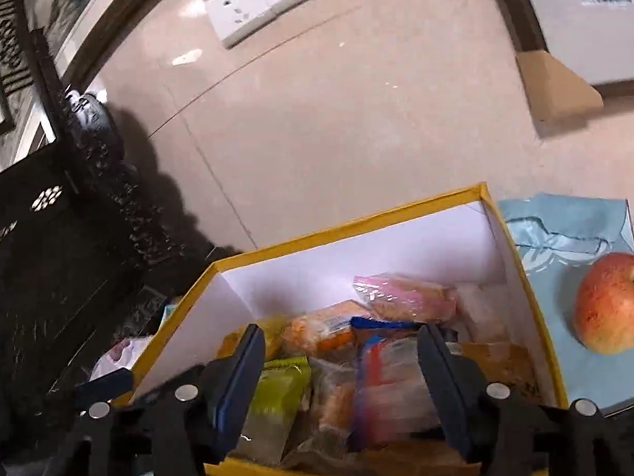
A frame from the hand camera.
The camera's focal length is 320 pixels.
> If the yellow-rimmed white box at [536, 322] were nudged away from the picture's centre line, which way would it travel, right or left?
Right
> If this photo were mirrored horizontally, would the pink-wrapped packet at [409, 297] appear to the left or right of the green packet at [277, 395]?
Left
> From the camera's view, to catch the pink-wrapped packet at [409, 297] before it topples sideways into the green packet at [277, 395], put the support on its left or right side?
Left
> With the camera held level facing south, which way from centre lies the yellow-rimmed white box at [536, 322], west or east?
West
